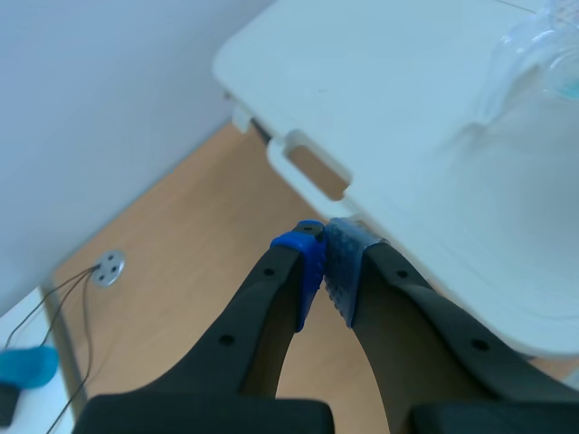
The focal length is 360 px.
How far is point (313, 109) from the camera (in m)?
0.384
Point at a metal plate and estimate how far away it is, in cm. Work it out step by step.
Position in the image: (111, 262)
Edge pixels: (95, 283), (122, 252)
Apparent size = sqrt((122 - 95)**2 + (283 - 252)**2) = 41 px
Real size ~ 7.8 cm
Distance from the camera = focal length * real size / apparent size = 360 * 7.8 / 41 = 68.5 cm
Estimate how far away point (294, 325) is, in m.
0.111
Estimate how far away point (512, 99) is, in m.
0.316
